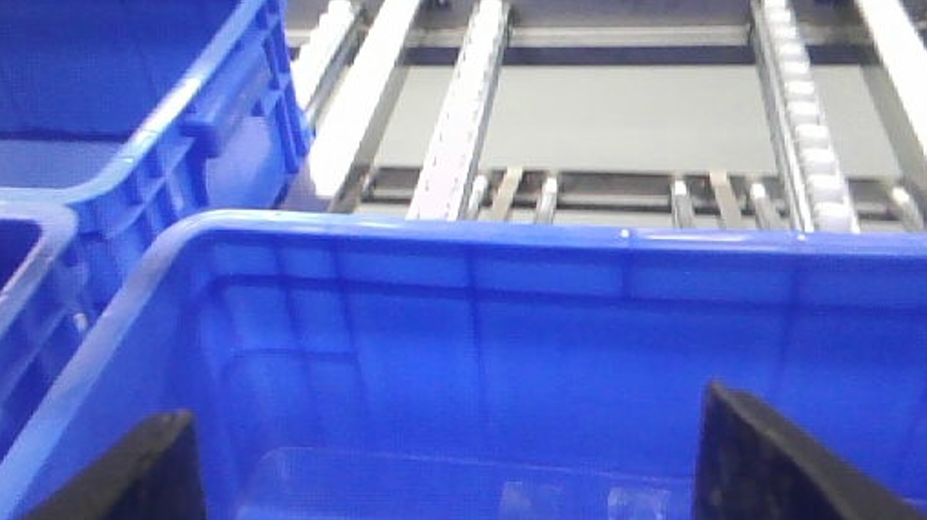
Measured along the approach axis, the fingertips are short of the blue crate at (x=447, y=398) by 12.1 in.
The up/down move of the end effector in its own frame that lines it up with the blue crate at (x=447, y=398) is 7.0 in down.
